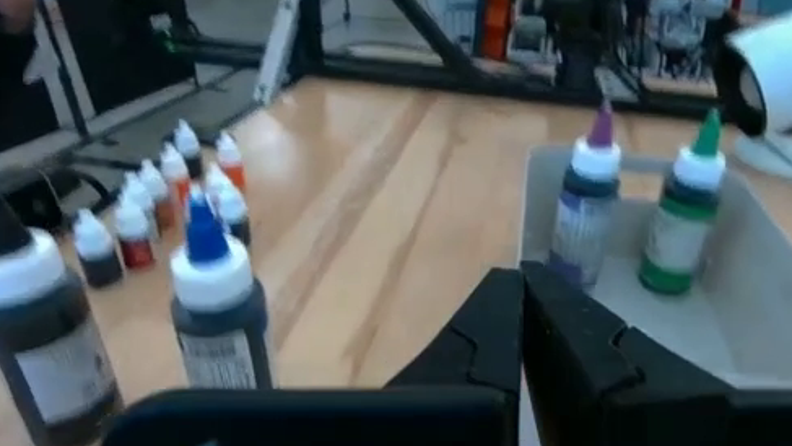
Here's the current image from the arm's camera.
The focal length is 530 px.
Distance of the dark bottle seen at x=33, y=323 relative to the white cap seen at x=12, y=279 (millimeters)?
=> 19 mm
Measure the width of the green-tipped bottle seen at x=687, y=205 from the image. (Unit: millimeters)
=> 33 mm
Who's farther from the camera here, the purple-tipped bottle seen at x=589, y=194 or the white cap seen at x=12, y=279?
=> the purple-tipped bottle
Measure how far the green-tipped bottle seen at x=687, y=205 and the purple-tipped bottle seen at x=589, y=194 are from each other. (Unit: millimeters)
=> 60 mm
